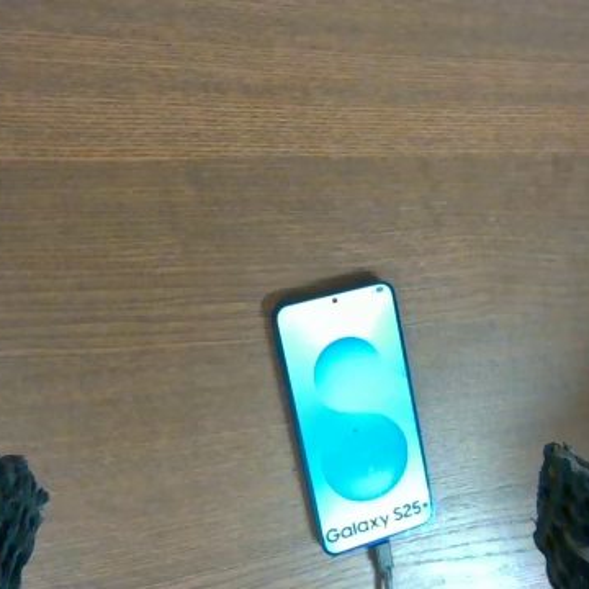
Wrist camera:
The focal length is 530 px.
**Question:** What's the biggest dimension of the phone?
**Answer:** Around 15.5 cm

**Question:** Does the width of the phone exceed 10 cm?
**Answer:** No

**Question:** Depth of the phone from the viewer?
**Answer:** Around 31.1 cm

